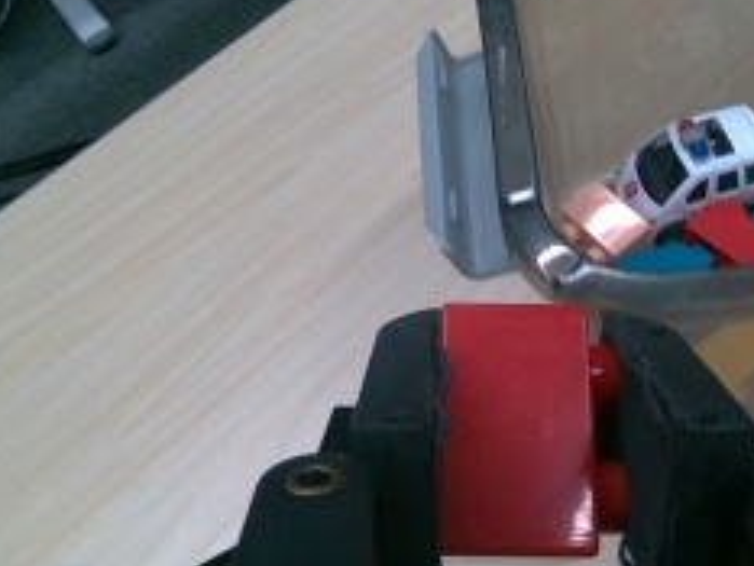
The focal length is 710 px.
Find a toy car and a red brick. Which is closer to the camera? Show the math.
Toy car: pixel (690, 160), depth ≈ 27.3 cm
Red brick: pixel (516, 431), depth ≈ 9.4 cm
Compare the depths: 9.4 < 27.3
Closer to the camera: red brick
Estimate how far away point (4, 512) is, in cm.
30.1
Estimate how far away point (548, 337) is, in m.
0.102
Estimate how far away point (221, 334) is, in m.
0.324
